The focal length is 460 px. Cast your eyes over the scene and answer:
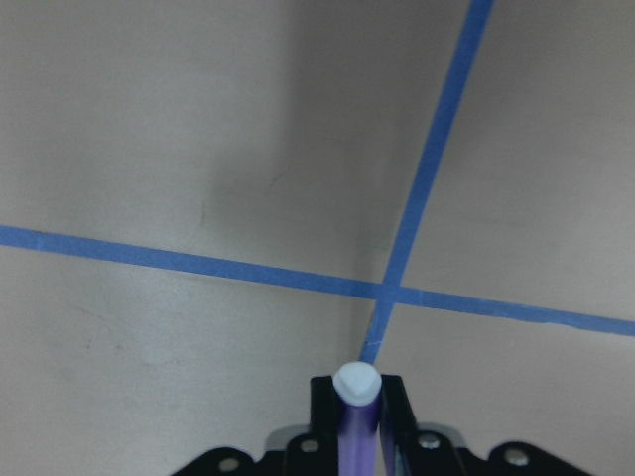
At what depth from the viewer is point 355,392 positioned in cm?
14.2

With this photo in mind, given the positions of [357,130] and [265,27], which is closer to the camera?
[265,27]

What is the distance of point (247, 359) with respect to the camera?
0.27m

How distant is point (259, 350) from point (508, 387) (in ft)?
0.53

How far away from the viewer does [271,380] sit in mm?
273

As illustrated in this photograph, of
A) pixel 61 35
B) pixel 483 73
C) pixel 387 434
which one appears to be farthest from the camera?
pixel 483 73

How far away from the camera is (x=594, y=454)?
1.083ft

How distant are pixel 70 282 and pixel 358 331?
6.19 inches

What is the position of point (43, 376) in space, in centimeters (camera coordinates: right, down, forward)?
(-15.5, 7.6, 25.6)

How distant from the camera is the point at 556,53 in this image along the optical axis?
217mm

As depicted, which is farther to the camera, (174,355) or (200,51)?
(174,355)

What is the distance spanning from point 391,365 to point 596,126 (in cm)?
17.2

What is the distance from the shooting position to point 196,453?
288 millimetres

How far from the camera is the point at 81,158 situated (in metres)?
0.21

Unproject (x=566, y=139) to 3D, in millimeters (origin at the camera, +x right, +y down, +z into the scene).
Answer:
(125, -51, 235)

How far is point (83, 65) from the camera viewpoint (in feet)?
0.65

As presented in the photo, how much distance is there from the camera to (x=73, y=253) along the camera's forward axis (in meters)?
0.23

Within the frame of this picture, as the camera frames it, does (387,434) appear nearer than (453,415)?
Yes

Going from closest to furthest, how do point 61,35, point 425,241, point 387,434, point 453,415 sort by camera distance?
point 387,434
point 61,35
point 425,241
point 453,415

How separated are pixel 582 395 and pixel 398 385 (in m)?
0.23

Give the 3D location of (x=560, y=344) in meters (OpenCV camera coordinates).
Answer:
(0.149, 0.065, 0.286)

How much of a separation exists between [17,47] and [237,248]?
130 millimetres

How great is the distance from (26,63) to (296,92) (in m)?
0.12
